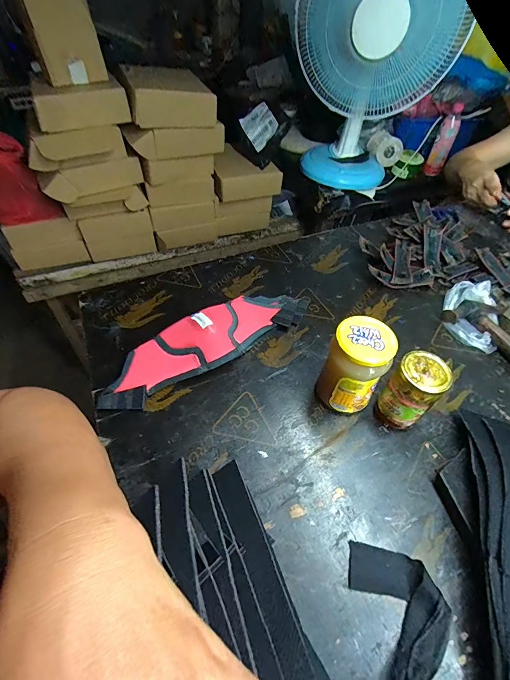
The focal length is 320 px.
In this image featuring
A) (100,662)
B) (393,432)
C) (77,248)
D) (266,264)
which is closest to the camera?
(100,662)

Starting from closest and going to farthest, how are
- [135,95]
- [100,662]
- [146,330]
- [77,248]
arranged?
[100,662]
[146,330]
[135,95]
[77,248]

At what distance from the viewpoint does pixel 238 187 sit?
1019 millimetres

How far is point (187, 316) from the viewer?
50.8cm

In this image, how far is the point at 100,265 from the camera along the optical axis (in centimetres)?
105.6

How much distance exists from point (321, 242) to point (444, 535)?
0.563 m

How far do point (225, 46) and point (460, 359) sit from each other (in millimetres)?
2086

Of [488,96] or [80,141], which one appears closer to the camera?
[80,141]

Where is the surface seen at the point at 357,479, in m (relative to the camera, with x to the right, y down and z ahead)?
(0.131, 0.178, 0.411)

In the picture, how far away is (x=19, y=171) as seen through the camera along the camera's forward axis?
804mm

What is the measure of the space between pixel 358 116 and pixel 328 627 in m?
1.207

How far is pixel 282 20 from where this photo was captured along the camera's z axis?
6.172 ft

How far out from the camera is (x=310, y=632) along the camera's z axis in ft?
1.046

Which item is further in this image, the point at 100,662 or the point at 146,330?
the point at 146,330

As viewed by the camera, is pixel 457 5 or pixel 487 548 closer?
pixel 487 548

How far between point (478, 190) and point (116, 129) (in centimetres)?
87.0

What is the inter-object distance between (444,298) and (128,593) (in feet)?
2.156

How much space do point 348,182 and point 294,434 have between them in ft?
3.051

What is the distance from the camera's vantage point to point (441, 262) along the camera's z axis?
26.67 inches

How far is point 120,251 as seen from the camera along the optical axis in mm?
1046

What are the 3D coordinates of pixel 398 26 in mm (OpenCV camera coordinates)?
(332, -728, 749)

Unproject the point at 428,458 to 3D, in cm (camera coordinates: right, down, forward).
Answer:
(23.2, 15.8, 43.1)

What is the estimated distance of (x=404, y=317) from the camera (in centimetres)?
59.3
